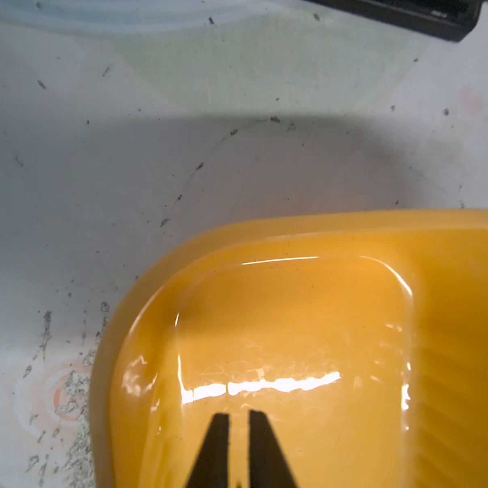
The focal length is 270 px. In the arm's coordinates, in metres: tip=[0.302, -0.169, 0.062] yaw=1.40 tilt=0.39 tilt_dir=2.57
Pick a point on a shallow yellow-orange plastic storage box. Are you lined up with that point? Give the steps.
Shallow yellow-orange plastic storage box: pixel (402, 331)
Spot straight below the gripper: (224, 353)
Gap right in the picture ≈ 0.100 m
Gap up in the picture ≈ 0.006 m
Picture right, in the arm's axes = (cos(yaw), sin(yaw)) = (cos(1.40), sin(1.40)) = (0.170, 0.985)
Picture up, in the arm's axes = (-sin(yaw), cos(yaw)) = (-0.985, 0.170)
Move = gap right · picture right + gap up · picture up = 0.100 · (0.170, 0.985) + 0.006 · (-0.985, 0.170) = (0.011, 0.100) m
Goal = tip + move = (0.302, -0.169) + (0.011, 0.100) = (0.313, -0.069) m
Distance to move = √(0.011² + 0.100²) = 0.101 m
Lined up (within 0.02 m)? 0.101 ≥ 0.02, so no
